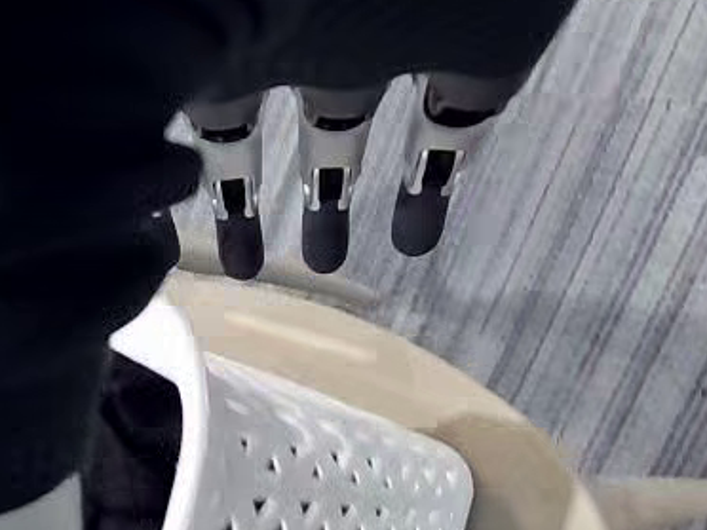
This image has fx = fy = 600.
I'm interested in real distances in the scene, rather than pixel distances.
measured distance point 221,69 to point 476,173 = 78 centimeters.
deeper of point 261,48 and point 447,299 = Point 447,299.
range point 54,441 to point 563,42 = 85 centimeters.
